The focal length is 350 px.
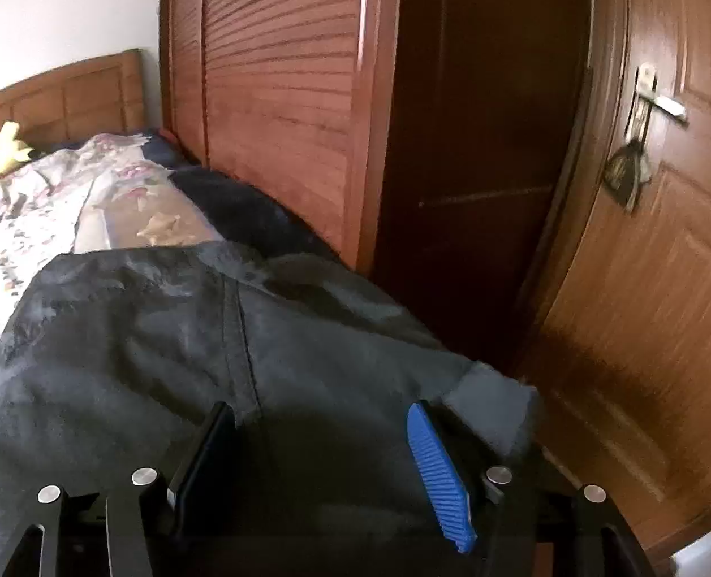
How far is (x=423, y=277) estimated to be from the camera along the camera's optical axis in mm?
470

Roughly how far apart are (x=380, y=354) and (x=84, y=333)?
159mm

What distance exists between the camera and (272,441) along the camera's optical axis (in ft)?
0.360

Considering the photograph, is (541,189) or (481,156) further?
(541,189)

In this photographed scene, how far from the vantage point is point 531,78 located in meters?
0.390

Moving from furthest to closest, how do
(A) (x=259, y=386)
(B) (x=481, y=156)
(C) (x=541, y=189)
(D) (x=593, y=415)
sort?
(D) (x=593, y=415), (C) (x=541, y=189), (B) (x=481, y=156), (A) (x=259, y=386)

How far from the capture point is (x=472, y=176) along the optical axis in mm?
422

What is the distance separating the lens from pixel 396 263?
1.370ft

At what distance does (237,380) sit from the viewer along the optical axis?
0.133m

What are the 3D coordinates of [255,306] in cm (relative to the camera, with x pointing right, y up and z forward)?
(-5.0, -0.8, 17.0)

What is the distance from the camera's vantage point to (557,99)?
45.7cm

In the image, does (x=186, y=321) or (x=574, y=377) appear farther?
(x=574, y=377)

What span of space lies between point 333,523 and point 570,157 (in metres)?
0.743

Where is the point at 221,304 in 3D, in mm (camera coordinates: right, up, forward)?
(-70, -8, 174)

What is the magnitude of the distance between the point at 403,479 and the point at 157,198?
629 mm

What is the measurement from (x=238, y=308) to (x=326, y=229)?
1.018ft

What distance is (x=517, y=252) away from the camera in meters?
0.636

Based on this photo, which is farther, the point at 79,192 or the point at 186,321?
the point at 79,192

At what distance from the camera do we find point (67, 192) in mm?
779

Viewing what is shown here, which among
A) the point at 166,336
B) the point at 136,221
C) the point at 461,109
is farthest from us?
the point at 136,221

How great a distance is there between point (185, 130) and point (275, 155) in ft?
2.720

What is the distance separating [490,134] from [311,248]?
0.934ft

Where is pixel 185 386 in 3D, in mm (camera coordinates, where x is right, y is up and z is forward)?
(-71, -40, 129)
